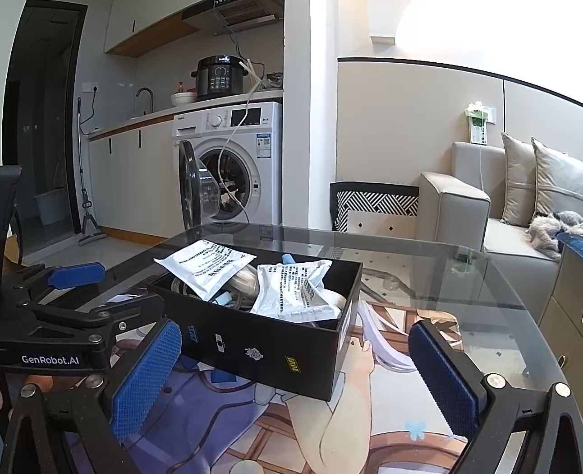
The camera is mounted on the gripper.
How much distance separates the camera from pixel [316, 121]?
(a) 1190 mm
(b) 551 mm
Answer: (a) 1190 mm
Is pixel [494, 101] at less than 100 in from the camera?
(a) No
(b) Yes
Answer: (b) Yes
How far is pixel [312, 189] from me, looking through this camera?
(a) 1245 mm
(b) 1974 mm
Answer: (a) 1245 mm
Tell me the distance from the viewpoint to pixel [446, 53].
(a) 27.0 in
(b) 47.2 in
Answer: (b) 47.2 in
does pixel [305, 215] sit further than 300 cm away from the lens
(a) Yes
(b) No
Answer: (b) No
